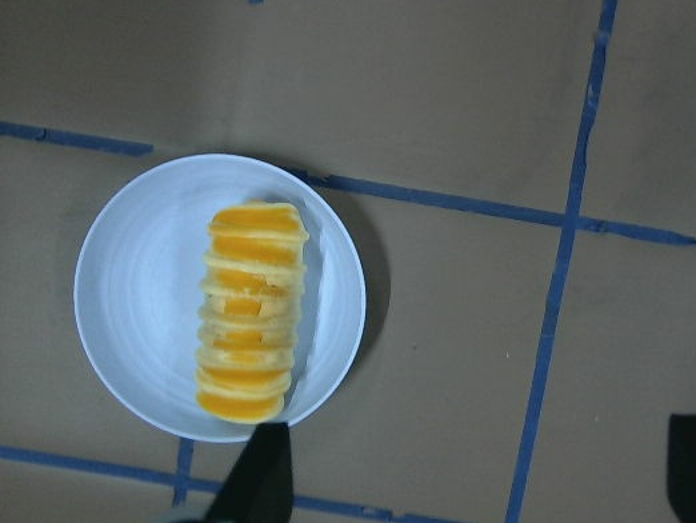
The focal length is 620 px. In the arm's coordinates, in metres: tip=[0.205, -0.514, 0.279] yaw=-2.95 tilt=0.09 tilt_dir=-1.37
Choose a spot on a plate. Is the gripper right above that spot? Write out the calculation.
Plate: at (140, 264)
Where the gripper would land: (450, 286)
Error right in the image ≈ -0.220 m
Error up in the image ≈ 0.021 m
Image right, in the arm's axes = (cos(yaw), sin(yaw)) = (cos(-2.95), sin(-2.95)) = (-0.982, -0.190)
Image up, in the arm's axes = (-sin(yaw), cos(yaw)) = (0.190, -0.982)
Move = error right × image right + error up × image up = -0.220 × (-0.982, -0.190) + 0.021 × (0.190, -0.982) = (0.220, 0.021) m
New position = tip + move = (0.205, -0.514) + (0.220, 0.021) = (0.425, -0.493) m
Length of the move = √(0.220² + 0.021²) = 0.221 m
Lined up (within 0.02 m)? 0.221 ≥ 0.02, so no
